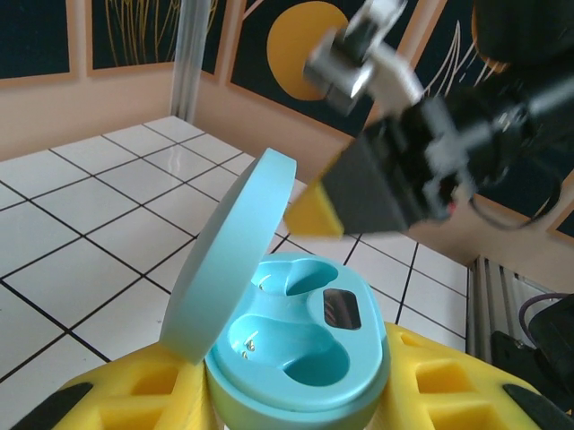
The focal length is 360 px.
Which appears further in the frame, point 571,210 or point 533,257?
point 533,257

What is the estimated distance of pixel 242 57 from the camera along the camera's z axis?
744 mm

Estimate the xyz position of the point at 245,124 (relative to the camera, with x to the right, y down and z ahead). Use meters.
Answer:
(-0.090, -0.210, 0.802)

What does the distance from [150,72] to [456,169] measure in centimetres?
70.0

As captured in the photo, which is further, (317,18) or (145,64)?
(145,64)

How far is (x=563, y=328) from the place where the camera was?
371 mm

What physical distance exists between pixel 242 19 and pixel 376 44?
23.66 inches

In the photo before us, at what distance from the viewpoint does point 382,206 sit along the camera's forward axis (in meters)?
0.193

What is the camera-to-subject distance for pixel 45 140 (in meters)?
0.574

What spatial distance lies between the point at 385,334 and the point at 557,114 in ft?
0.671

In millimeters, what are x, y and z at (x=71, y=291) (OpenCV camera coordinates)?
(-231, 81, 380)

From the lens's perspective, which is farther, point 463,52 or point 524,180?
point 524,180

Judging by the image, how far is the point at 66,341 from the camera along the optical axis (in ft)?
1.104

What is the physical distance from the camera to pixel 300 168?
2.591 ft

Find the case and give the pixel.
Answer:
[300, 381]

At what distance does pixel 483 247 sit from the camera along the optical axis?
2.289 feet

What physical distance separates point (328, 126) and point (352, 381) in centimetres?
70.4

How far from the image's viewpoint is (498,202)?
0.654m
